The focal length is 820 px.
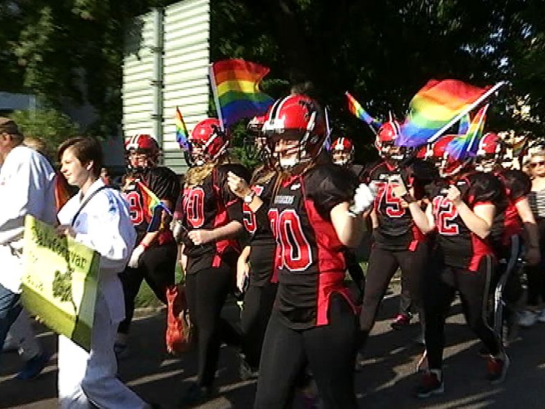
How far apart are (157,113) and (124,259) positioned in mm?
3026

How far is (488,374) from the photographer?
6462mm

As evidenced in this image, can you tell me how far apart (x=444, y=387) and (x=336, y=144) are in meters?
3.07

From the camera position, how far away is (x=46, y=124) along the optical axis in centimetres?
2098

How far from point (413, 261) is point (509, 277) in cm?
132

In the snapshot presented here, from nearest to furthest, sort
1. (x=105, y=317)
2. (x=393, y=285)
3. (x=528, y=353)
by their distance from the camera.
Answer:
(x=105, y=317), (x=528, y=353), (x=393, y=285)

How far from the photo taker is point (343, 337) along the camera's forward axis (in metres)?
3.75

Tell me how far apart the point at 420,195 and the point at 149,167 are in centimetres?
219

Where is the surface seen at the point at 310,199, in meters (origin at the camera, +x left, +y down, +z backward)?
(-0.17, -0.02, -3.75)

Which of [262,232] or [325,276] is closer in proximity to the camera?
[325,276]

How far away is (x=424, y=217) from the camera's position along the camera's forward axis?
18.5 feet

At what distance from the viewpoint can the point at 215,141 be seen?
18.8 ft

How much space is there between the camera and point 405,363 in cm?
692

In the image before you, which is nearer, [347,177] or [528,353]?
[347,177]

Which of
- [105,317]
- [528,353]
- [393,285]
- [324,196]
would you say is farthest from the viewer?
[393,285]

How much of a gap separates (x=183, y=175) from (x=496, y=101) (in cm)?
694

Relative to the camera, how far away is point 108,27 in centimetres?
980

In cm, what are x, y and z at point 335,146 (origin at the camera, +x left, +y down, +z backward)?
(-64, -58, -826)

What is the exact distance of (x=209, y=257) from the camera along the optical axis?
5637 millimetres

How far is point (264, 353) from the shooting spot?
3932mm

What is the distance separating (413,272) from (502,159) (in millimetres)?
1287

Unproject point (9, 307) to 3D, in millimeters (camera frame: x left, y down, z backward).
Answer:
(1714, 672, -5306)
